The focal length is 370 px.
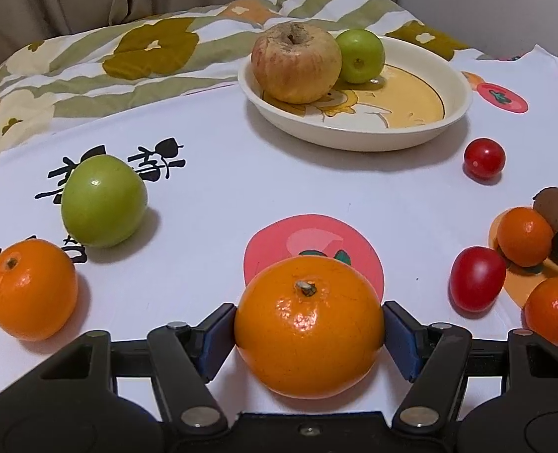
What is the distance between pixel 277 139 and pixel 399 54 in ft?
0.590

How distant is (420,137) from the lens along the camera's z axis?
237 millimetres

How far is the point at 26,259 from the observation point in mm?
163

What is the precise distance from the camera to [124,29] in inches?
35.68

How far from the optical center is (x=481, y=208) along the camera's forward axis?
0.746 ft

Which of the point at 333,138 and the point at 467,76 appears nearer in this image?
the point at 333,138

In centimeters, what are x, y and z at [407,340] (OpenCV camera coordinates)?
(4.0, 3.6, 10.9)

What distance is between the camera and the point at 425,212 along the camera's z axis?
0.227 m

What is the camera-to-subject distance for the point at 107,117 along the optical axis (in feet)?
1.091

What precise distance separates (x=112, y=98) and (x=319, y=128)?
2.153 ft

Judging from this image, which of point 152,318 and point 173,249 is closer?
point 152,318

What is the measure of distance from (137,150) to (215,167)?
7.7 centimetres

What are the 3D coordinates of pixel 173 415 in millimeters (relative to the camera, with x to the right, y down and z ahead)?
(-21, 36, 62)

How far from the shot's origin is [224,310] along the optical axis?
0.137 m

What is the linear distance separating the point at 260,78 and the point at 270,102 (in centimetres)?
2.5

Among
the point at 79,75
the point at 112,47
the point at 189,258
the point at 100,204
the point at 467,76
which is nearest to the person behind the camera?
the point at 100,204

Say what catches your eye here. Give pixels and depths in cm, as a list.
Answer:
- green apple (103,201): 19.3 cm

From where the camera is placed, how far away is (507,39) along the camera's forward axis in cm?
84.9
